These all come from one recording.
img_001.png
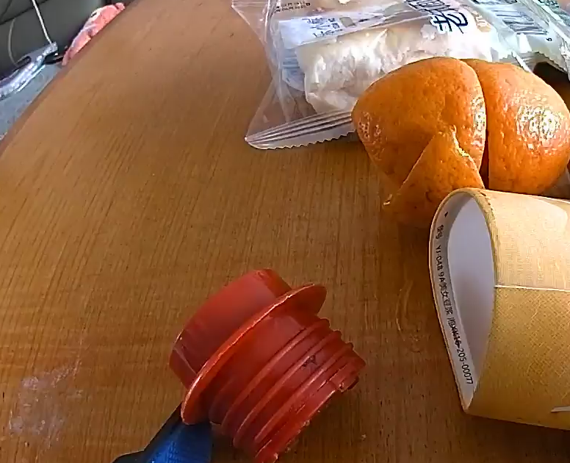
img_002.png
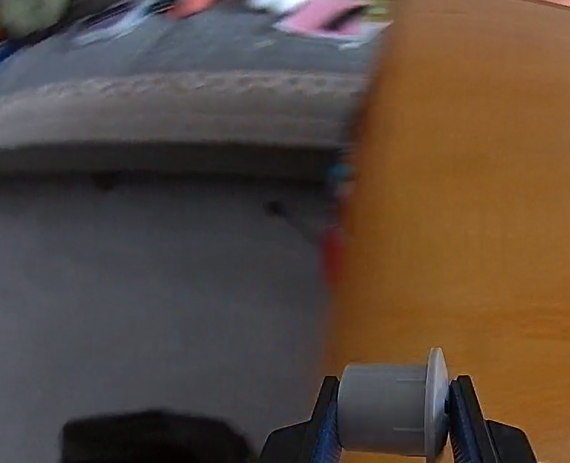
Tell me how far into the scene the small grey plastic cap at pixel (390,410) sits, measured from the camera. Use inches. approximately 3.8 in
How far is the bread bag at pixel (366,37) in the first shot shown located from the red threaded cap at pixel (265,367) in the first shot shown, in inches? approximately 5.1 in
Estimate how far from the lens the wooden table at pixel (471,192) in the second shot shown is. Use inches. approximately 9.7 in
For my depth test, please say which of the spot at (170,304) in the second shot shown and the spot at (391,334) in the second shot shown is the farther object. the spot at (170,304) in the second shot shown
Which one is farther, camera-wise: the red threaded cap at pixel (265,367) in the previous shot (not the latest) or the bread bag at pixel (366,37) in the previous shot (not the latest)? the bread bag
